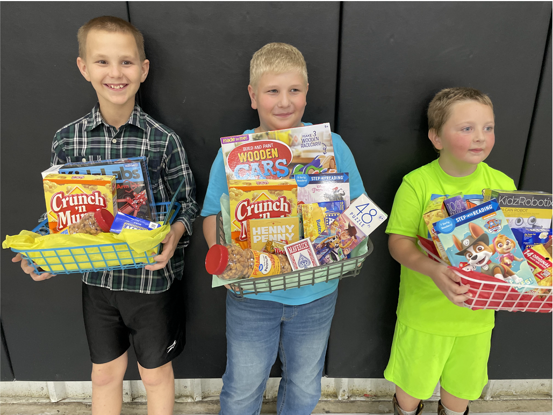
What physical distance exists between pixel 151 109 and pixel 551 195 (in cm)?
154

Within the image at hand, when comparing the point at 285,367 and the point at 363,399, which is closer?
the point at 285,367

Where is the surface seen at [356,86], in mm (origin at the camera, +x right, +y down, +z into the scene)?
(346, -521, 1582)

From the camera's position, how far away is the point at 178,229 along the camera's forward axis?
1.39 metres

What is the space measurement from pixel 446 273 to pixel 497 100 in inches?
35.1

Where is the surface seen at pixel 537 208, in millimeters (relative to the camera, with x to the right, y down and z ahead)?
(859, 3, 1206)

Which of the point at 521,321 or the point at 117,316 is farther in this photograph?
the point at 521,321

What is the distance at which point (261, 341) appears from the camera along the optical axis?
1.43 meters

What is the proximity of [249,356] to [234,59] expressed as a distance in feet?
3.98

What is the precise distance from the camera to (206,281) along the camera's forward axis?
179 centimetres

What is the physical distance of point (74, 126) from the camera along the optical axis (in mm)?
1481

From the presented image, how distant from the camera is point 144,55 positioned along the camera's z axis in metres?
1.46

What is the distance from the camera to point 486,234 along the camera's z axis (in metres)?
1.12

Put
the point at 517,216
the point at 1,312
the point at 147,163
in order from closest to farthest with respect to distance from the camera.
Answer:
the point at 517,216 < the point at 147,163 < the point at 1,312

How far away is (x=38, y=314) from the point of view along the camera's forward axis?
1.82 meters

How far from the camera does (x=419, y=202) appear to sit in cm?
147

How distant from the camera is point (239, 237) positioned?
1.18 meters

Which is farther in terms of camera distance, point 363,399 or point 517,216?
point 363,399

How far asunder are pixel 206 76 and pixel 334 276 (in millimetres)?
1003

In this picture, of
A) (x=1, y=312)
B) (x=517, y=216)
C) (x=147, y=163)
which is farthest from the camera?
(x=1, y=312)

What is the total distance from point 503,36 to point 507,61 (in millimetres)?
102

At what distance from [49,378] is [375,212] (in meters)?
1.93

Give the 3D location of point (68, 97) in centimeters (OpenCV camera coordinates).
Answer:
(-89, -47, 157)
